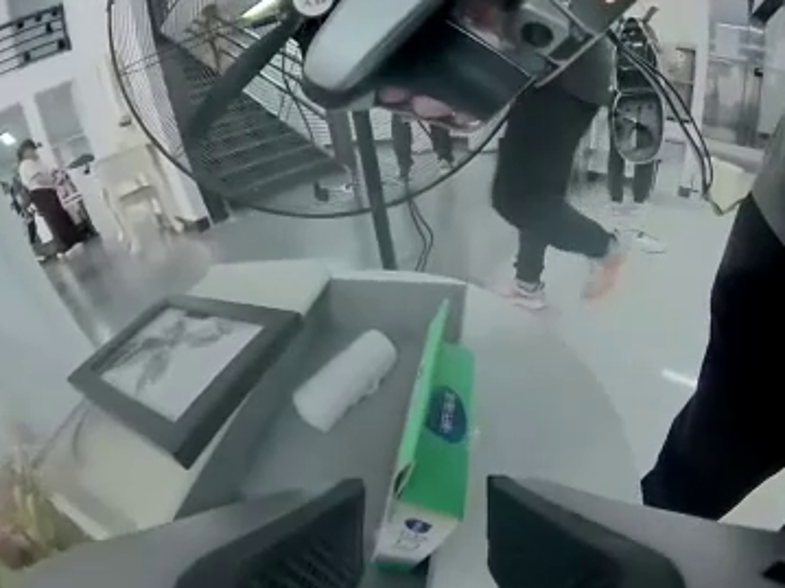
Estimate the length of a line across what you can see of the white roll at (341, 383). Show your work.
Actual size ≈ 8.4 cm
Opposite edges: (300, 418), (391, 343)
Size in the image = sqrt((391 - 300)^2 + (418 - 343)^2) = 118 px
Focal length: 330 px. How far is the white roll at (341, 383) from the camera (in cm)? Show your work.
Depth = focal length * actual size / size in the image = 330 * 8.4 / 118 = 23.5 cm
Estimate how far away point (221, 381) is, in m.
0.16
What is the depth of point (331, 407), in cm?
20.8
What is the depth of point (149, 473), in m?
0.12
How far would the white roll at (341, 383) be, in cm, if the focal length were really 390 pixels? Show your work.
Depth = focal length * actual size / size in the image = 390 * 8.4 / 118 = 27.8 cm
